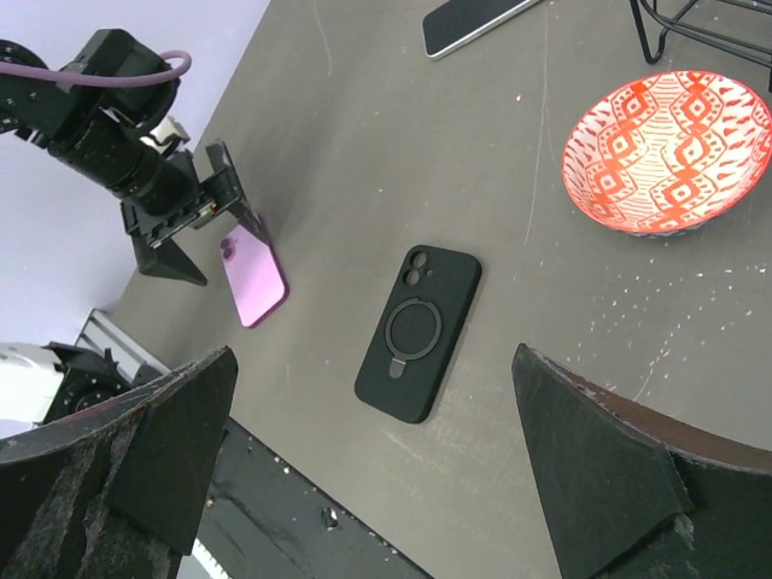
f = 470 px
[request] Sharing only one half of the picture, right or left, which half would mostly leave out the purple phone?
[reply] Right.
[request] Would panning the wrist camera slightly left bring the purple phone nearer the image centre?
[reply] Yes.
